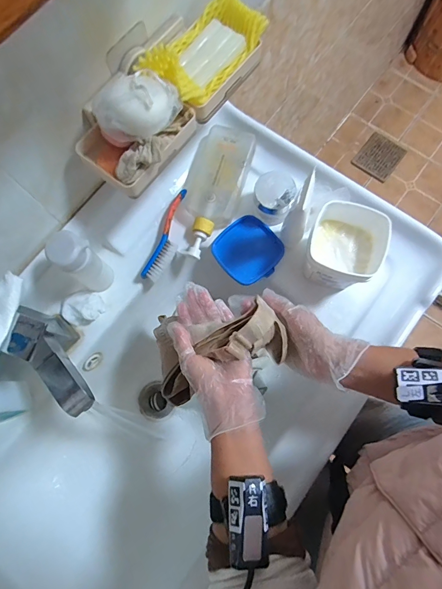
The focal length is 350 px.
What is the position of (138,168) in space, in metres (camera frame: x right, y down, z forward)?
(-0.091, -0.140, 0.394)

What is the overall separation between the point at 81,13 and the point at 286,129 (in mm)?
812

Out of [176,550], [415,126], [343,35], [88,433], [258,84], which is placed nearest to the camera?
[176,550]

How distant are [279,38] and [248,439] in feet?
2.406

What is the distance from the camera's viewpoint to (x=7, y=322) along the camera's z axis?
0.350 metres

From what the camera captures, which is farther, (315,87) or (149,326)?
(315,87)

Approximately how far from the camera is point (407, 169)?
61.36 inches

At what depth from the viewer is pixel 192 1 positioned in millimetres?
452

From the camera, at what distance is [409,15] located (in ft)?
4.649

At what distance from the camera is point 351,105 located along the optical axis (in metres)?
1.559

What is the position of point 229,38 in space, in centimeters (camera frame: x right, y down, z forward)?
(1.1, -31.2, 43.5)

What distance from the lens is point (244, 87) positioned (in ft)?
2.268

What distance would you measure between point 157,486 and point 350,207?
52.7 cm

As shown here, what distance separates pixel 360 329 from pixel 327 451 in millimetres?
185

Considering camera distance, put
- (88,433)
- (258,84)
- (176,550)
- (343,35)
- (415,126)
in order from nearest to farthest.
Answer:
(176,550), (88,433), (258,84), (343,35), (415,126)

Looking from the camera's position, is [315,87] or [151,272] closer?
[151,272]

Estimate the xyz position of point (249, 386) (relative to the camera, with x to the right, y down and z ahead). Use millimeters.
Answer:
(32, 101, 376)

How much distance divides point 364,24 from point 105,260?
1.092 meters

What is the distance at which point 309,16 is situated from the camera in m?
0.736

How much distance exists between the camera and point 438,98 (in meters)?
1.603

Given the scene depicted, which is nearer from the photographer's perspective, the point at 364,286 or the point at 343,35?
the point at 364,286

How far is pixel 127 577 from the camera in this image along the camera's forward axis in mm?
491

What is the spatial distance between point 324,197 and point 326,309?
172 millimetres
